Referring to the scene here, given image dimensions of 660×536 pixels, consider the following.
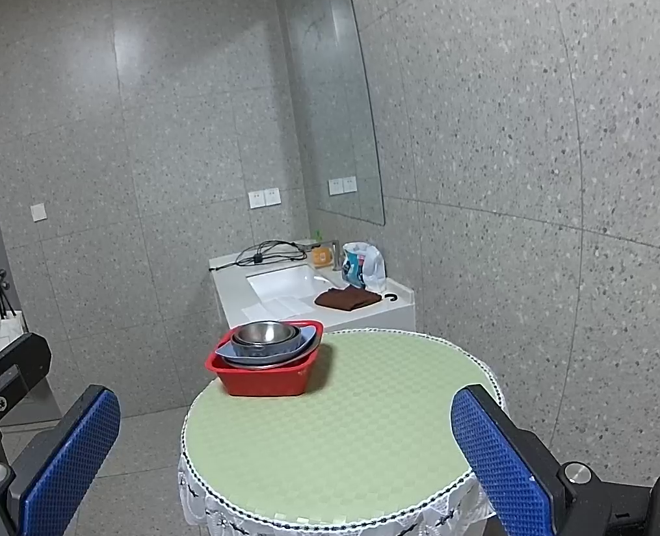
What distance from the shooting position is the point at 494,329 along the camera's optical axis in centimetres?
95.9

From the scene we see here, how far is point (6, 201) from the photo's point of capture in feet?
5.48

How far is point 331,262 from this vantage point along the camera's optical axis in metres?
1.94

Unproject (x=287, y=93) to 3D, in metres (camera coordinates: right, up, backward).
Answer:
(-0.226, 1.004, -2.127)

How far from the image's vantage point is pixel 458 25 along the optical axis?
0.78 m

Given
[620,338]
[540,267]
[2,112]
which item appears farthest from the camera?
[2,112]

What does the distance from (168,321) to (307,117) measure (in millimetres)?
1381

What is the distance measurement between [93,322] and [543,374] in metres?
2.20

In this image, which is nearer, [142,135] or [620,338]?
[620,338]

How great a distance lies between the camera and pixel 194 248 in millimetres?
2129

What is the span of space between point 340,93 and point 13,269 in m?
2.00

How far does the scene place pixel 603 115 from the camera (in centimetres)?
52.1

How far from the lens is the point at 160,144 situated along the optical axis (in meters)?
1.94

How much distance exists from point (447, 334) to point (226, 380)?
2.357 feet

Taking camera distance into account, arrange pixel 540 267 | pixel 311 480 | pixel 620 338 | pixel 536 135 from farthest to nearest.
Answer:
1. pixel 540 267
2. pixel 536 135
3. pixel 620 338
4. pixel 311 480

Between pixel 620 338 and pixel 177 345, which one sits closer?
pixel 620 338

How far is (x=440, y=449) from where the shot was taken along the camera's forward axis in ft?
1.83

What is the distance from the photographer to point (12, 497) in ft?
0.19

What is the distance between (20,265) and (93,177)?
2.243ft

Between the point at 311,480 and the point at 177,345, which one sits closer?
the point at 311,480

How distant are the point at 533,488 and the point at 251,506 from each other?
50.7 centimetres

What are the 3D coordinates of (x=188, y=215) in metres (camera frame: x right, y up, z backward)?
(-0.769, 0.293, -2.081)

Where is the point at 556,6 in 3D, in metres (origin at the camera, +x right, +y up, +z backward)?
(0.425, 0.462, -0.517)
